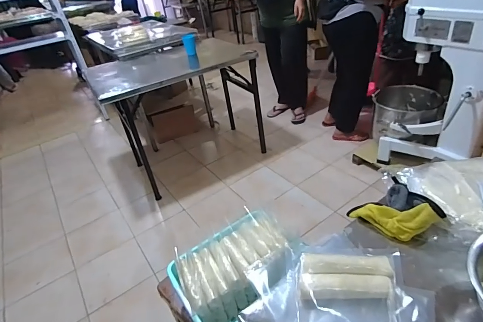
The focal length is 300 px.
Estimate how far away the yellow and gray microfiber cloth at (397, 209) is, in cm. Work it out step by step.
Edges: (347, 212), (446, 217)
True span ~ 19.1 cm
Span in the image = sqrt((446 - 347)**2 + (217 - 212)**2) = 99 px
Distance = focal length * true span / span in the image = 300 * 19.1 / 99 = 57.9 cm
